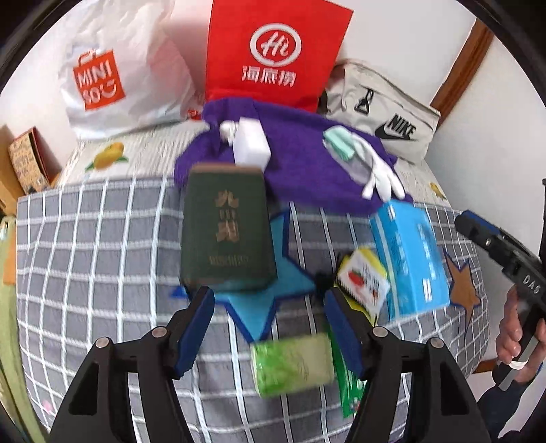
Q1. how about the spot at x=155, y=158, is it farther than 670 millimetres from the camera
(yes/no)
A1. No

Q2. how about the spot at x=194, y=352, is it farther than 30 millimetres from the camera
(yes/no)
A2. Yes

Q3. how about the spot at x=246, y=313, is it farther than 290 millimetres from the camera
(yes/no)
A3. No

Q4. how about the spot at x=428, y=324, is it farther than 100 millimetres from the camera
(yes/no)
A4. Yes

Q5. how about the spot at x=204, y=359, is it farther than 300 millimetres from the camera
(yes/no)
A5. No

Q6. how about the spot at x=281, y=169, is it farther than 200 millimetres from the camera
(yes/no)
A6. Yes

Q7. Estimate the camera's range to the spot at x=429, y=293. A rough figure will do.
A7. 192 millimetres

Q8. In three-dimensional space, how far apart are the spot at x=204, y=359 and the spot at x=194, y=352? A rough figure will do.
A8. 121 millimetres

